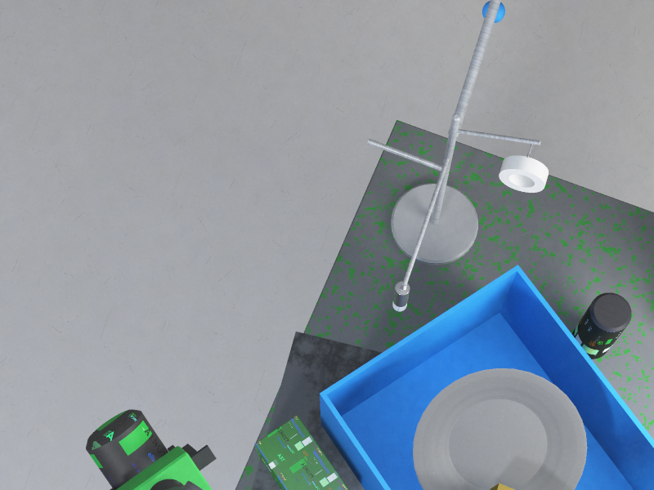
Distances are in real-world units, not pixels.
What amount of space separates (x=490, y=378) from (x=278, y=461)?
0.299 m

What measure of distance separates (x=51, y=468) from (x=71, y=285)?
0.378 m

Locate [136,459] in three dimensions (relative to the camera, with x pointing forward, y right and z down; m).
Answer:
(1.254, -0.206, 0.231)

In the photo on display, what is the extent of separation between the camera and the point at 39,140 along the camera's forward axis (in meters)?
2.526

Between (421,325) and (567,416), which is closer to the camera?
(567,416)

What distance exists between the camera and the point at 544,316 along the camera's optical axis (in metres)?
1.467

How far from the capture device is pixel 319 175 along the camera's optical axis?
2491 millimetres

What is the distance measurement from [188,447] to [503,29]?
164.0 cm

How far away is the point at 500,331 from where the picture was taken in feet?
5.285

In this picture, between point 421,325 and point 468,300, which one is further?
point 421,325

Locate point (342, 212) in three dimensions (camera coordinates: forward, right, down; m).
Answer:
(2.459, 0.034, -0.068)

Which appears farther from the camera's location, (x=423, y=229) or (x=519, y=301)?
(x=519, y=301)

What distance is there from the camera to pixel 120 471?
1255 millimetres

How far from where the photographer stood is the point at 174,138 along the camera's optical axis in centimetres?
252.5

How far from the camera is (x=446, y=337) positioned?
1.550 metres

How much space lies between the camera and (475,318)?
1554 mm

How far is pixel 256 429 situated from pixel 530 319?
0.910 m
